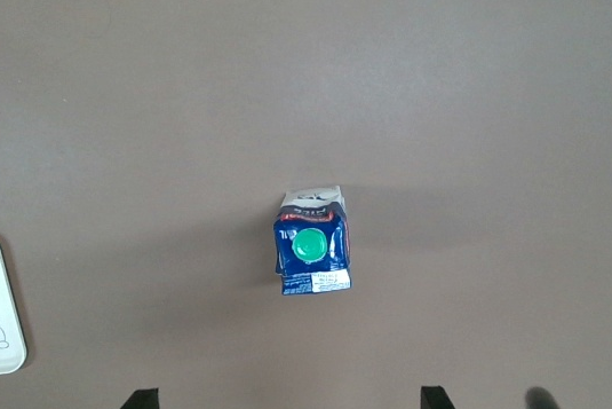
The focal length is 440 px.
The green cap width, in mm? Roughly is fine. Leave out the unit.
33
